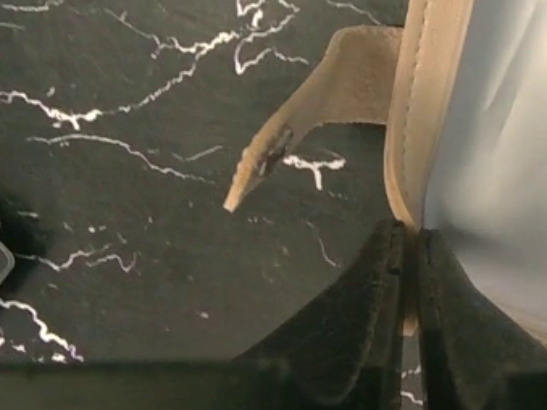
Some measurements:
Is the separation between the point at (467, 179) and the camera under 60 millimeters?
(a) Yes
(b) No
(b) No
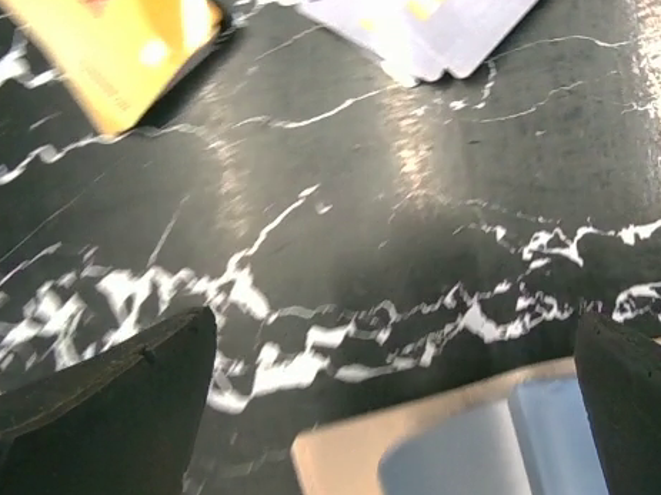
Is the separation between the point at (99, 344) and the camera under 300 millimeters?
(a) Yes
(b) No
(a) Yes
